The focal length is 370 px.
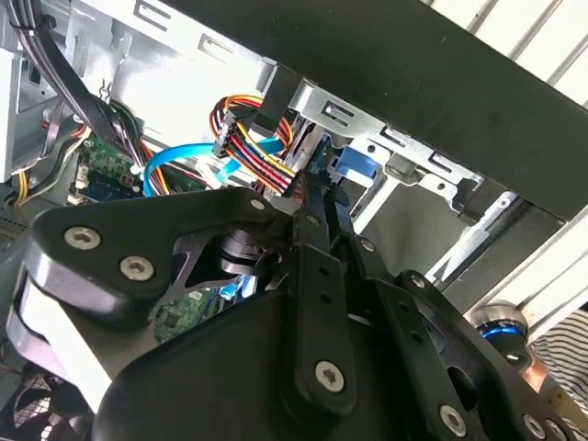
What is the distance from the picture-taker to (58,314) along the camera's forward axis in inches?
2.62

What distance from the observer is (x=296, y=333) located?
7.0 cm

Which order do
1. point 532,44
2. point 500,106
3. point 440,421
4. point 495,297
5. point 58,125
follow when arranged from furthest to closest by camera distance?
1. point 495,297
2. point 532,44
3. point 58,125
4. point 500,106
5. point 440,421

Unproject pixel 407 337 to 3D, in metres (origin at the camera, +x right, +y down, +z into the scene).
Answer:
(0.026, 0.027, 0.083)

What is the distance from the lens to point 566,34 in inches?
10.56

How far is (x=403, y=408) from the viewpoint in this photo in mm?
70

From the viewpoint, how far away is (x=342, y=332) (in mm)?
75

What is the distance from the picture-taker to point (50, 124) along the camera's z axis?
0.231 m

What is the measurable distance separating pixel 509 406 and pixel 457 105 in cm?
9.1

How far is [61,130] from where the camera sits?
0.256m

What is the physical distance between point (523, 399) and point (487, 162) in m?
0.081

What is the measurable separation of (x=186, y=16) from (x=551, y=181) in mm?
142

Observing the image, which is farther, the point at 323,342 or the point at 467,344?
the point at 467,344

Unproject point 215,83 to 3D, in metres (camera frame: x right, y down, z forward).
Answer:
(-0.062, -0.109, 0.292)

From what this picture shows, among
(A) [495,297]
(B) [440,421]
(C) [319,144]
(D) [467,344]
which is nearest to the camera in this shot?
(B) [440,421]

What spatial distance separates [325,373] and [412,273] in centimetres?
6.9

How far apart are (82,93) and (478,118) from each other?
0.583 feet

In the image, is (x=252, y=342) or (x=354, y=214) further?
(x=354, y=214)

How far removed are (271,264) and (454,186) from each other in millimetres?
92

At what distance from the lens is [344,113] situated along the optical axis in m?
0.131

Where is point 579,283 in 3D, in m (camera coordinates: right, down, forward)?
(0.309, 0.069, 0.387)

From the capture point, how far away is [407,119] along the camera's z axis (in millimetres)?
126

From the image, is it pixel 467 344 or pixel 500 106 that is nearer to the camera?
pixel 467 344
